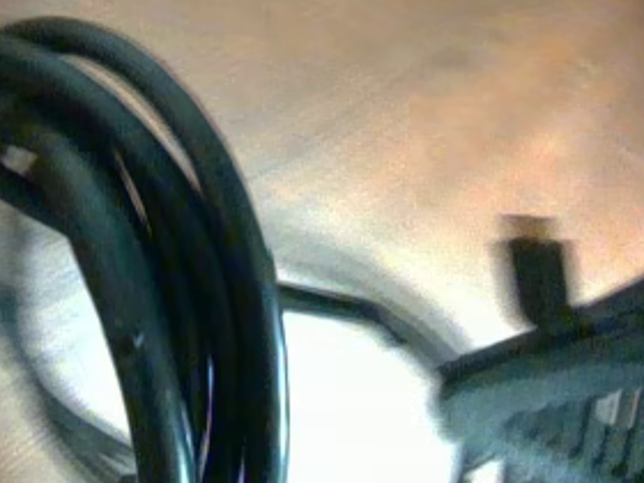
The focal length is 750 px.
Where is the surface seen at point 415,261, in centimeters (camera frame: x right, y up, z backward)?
(4.9, -1.1, -42.4)

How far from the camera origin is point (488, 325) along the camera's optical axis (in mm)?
484

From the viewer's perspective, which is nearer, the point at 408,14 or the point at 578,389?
the point at 578,389

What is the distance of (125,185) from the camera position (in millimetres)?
89

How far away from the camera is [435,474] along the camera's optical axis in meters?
0.440

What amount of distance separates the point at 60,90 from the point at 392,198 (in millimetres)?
326

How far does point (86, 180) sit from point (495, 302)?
0.431 metres

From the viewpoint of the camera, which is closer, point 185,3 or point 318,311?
point 185,3

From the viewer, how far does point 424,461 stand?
1.409ft

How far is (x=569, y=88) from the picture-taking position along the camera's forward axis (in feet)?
1.894

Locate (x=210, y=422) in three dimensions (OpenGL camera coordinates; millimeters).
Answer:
(-13, -21, -87)

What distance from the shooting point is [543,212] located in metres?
0.542

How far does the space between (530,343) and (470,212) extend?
0.959ft

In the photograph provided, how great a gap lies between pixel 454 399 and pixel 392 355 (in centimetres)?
22.9

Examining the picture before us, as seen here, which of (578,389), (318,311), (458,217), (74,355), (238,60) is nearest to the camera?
(578,389)

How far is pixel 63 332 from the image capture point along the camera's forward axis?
0.256 m

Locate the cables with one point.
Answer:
(141, 254)

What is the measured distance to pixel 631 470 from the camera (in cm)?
17.9
